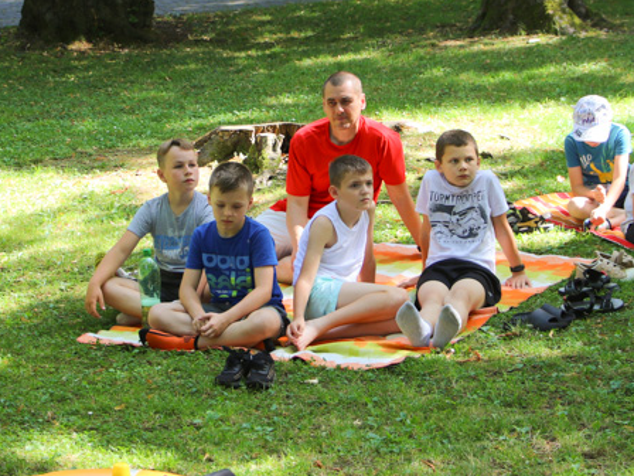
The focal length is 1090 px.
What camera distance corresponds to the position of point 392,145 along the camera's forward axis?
19.8 ft

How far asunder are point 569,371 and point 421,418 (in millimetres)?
806

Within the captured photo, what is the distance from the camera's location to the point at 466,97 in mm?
10438

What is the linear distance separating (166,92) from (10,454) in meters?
7.31

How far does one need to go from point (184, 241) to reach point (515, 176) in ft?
10.8

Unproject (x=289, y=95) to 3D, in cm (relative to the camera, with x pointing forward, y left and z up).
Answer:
(1060, 27, 139)

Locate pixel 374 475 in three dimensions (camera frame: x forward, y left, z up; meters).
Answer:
(3.89, -0.20, -0.84)

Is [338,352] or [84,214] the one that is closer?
[338,352]

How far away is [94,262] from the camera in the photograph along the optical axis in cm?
666

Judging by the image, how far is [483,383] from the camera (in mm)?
4693

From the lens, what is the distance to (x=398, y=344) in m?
5.29

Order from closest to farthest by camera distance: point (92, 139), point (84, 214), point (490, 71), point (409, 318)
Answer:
point (409, 318), point (84, 214), point (92, 139), point (490, 71)

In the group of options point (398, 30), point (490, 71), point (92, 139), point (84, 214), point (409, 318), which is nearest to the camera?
point (409, 318)

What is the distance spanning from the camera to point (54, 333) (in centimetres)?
558

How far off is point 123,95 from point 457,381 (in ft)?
23.2

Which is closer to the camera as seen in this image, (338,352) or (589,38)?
(338,352)

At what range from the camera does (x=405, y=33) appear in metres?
13.5

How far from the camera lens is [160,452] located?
4120 millimetres

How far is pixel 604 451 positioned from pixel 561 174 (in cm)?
440

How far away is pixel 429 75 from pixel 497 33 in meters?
1.96

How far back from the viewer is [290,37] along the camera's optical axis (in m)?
13.6

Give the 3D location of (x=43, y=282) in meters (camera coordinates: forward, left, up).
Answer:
(6.39, 1.61, -0.26)

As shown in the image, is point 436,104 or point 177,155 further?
point 436,104
